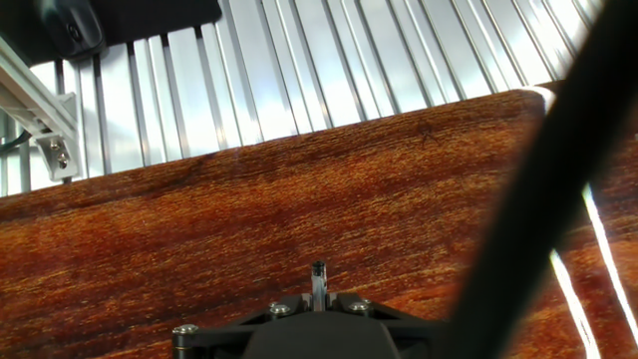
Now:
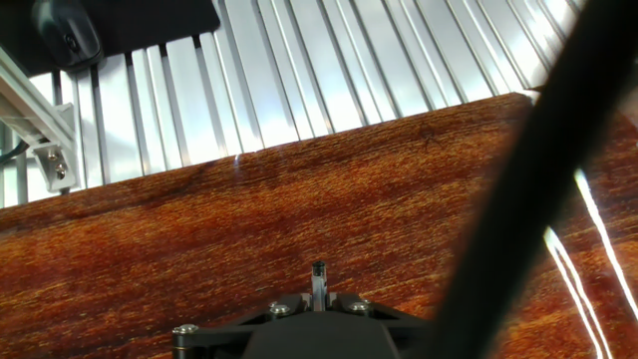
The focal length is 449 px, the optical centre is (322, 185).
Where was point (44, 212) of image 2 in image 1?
[47, 201]
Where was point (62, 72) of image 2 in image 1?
[64, 61]
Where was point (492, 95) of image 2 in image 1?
[491, 92]
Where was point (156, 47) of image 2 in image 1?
[157, 37]
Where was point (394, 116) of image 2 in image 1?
[392, 110]
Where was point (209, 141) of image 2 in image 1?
[209, 131]
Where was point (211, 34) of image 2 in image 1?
[213, 25]
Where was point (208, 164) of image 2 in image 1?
[208, 156]
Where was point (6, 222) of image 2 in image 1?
[9, 210]
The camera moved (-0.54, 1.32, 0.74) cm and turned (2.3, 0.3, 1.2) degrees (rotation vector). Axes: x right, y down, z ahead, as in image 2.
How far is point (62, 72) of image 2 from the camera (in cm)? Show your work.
Match in image 1: (64, 61)
Lens distortion: small
Corrected for the turn = (64, 61) rotated by (-2.3, -0.3, -1.2) degrees = (61, 85)
Parallax in y = 85 - 72 = 13 px
Pixels from centre = 85 - 185 = -100 px
Depth = (focal length * move down - pixels from centre * move ahead) / parallax = (449 * 1.32 - (-100) * 0.74) / 13 = (592.68 - (-74)) / 13 = 666.68 / 13 = 51.3 cm
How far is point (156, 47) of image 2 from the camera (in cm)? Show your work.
Match in image 1: (157, 37)
Lens distortion: small
Corrected for the turn = (157, 37) rotated by (-2.3, -0.3, -1.2) degrees = (154, 60)
Parallax in y = 60 - 47 = 13 px
Pixels from centre = 60 - 185 = -125 px
Depth = (focal length * move down - pixels from centre * move ahead) / parallax = (449 * 1.32 - (-125) * 0.74) / 13 = (592.68 - (-92.5)) / 13 = 685.18 / 13 = 52.7 cm
